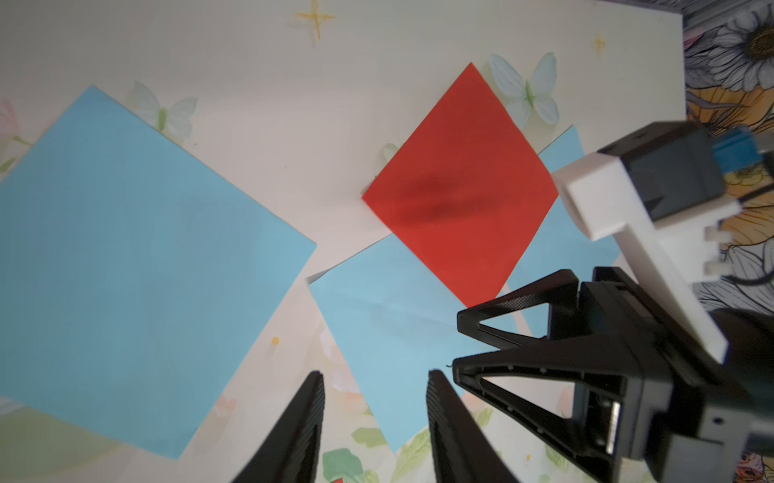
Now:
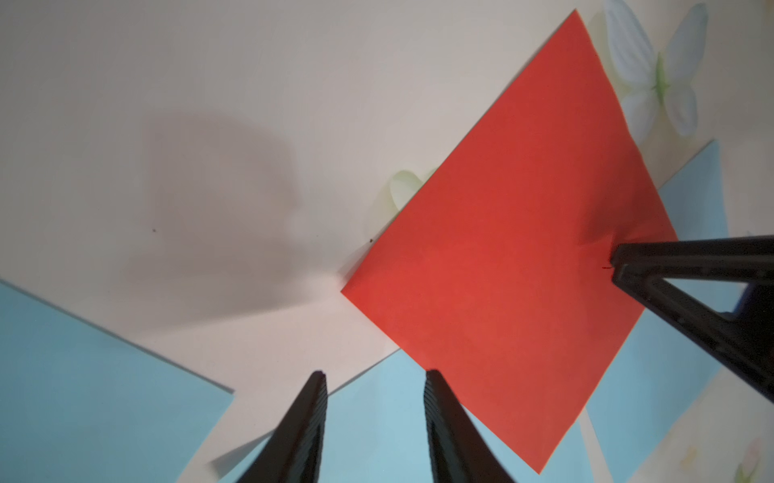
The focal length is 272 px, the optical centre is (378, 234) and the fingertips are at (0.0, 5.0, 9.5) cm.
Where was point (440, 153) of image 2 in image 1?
[405, 134]
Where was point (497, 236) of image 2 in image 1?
[441, 177]
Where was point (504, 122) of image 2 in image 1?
[438, 119]
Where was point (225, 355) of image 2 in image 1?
[311, 225]
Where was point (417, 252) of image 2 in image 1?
[398, 183]
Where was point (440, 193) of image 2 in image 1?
[409, 154]
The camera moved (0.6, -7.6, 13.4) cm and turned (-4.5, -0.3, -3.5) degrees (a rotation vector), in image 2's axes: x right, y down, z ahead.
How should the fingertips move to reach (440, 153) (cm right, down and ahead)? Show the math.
In image 1: (405, 134)
Lens distortion: small, but non-square pixels can throw off triangulation
Depth by eye: about 13.5 cm
Right of the camera: about 3.1 cm
Down from the camera: about -3.7 cm
Offset = (right, down, depth) - fingertips = (3.1, -3.7, 13.5) - (0.0, 5.0, 9.5) = (3.1, -8.7, 4.0) cm
Between the fingers? no
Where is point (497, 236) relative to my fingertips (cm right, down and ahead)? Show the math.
In image 1: (441, 177)
Lens distortion: small, but non-square pixels can throw off triangulation
Depth by eye: about 15.1 cm
Right of the camera = (x - centre x) * depth / focal length = (497 - 378) * 15.1 / 272 = 6.6 cm
Down from the camera = (y - centre y) * depth / focal length = (236 - 234) * 15.1 / 272 = 0.1 cm
Offset = (right, down, depth) - fingertips = (6.6, 0.1, 15.1) - (0.0, 5.0, 9.5) = (6.6, -4.9, 5.6) cm
Between the fingers? no
